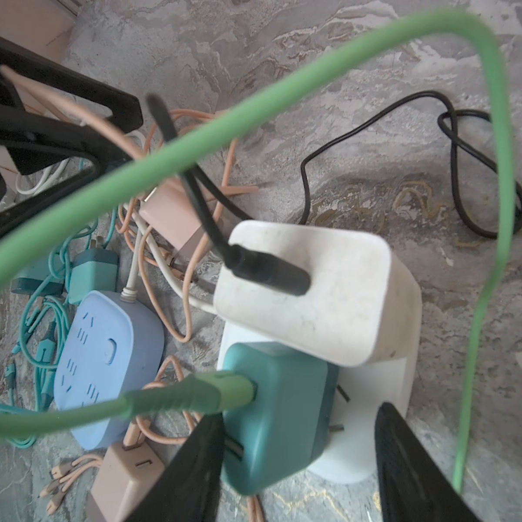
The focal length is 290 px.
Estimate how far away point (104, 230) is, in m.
0.324
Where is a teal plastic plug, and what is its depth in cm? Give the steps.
Location: (94, 274)
Endpoints: (71, 273), (116, 281)
Span in the image = sqrt((116 - 71)^2 + (281 - 273)^2) = 46 px
True span: about 4.4 cm
Distance from the camera = focal length * true span / span in the image = 290 * 4.4 / 46 = 27.7 cm
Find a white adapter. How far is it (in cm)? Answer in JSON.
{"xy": [320, 325], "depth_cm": 8.7}
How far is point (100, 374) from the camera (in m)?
0.221
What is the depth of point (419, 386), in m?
0.137
